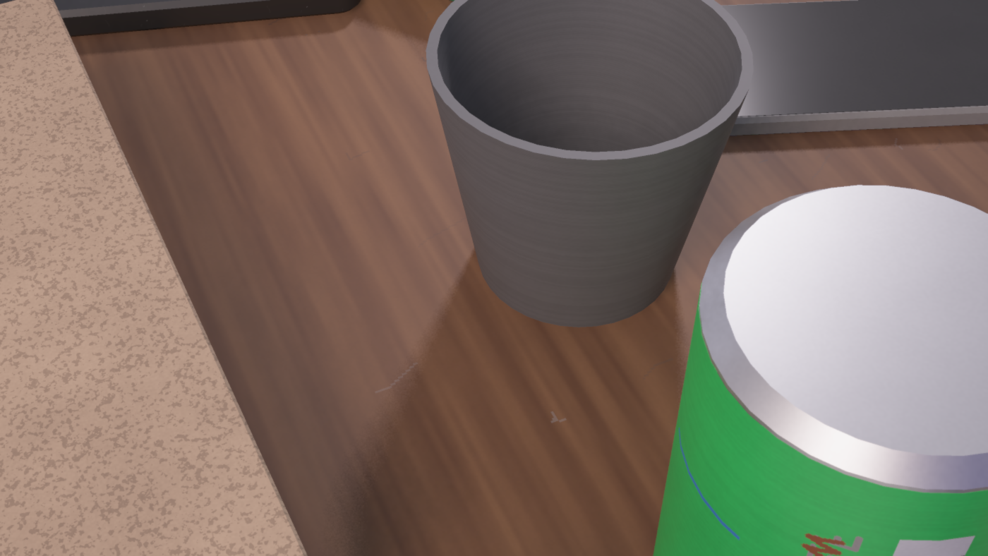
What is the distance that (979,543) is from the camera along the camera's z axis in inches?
8.71

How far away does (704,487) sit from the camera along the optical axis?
0.803 ft

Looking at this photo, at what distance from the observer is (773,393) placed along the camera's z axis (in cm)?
21.5

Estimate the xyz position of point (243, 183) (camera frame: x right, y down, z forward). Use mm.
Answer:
(-83, -31, 414)

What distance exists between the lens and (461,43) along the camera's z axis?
35.4cm

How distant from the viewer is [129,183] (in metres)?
0.335

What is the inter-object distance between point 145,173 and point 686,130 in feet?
0.592

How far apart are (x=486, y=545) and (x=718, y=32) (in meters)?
0.154

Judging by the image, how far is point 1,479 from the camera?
271 millimetres

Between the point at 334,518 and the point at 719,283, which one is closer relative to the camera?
the point at 719,283

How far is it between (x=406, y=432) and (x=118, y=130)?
0.167m

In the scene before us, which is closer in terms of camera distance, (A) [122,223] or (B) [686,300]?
(A) [122,223]

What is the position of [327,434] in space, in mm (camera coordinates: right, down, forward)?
(-46, 43, 344)

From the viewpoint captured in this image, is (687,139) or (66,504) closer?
(66,504)

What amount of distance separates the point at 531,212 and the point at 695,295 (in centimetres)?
7.6

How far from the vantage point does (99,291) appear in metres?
0.308

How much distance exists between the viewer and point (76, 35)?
46.8 cm

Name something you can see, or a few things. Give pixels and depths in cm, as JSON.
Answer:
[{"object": "cup", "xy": [585, 97], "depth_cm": 38.8}]
